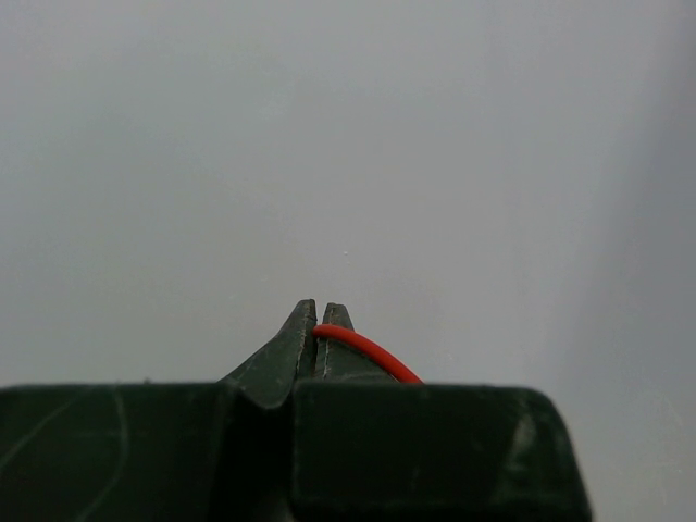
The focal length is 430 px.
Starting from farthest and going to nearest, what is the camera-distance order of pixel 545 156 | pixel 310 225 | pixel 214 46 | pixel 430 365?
pixel 430 365 > pixel 545 156 > pixel 310 225 > pixel 214 46

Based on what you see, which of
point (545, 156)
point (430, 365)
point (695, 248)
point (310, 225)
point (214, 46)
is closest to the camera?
point (214, 46)

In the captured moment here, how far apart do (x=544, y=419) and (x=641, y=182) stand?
25.4 cm

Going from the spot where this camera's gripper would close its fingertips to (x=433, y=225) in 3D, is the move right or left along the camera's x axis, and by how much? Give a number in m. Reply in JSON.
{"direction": "right", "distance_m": 0.049}

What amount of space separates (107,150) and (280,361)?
0.361 feet

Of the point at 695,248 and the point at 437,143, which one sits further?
the point at 695,248

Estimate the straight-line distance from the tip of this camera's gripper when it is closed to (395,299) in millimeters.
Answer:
66

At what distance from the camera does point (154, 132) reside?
0.154 m

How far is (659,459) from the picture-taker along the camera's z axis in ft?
1.087

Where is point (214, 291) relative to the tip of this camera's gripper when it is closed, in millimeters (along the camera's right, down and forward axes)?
(-47, -5, 30)

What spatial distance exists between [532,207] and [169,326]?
18.1cm

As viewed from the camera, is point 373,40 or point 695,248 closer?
point 373,40

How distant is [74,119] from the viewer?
145 millimetres

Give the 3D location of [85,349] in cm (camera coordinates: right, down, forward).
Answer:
(-10.3, 3.4, 17.1)

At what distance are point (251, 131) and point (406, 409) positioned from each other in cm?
15.0

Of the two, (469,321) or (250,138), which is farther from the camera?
(469,321)

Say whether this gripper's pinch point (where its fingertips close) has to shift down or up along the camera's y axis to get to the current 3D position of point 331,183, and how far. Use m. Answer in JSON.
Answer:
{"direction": "up", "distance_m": 0.051}

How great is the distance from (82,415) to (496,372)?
0.244m

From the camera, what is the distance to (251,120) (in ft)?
0.532

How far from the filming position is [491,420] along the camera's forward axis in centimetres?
3.3

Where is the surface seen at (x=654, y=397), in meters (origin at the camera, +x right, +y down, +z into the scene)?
(0.225, 0.095, 0.302)

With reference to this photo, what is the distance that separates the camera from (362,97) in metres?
0.172

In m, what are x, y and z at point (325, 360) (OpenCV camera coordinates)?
(-0.003, 0.021, 0.093)

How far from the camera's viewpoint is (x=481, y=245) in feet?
0.697

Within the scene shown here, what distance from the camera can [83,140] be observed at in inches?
5.82

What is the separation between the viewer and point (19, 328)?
16.0 centimetres
